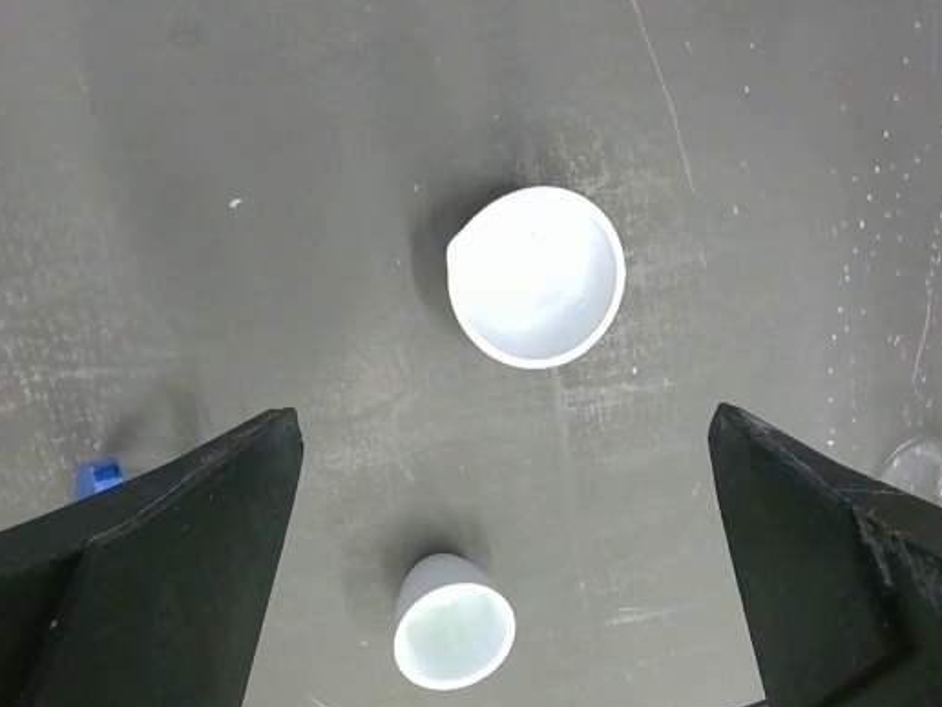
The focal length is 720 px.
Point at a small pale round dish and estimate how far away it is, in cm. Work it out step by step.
Position in the image: (537, 262)
Edge pixels: (473, 342), (602, 212)
Span in the image = √((602 - 473)² + (342 - 212)²) = 183 px
Physical span ≈ 6.5 cm
Depth = focal length × physical span / span in the image = 720 × 6.5 / 183 = 25.6 cm
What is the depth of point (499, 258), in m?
0.259
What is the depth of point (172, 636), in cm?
9.5
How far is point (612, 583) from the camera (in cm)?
32.3
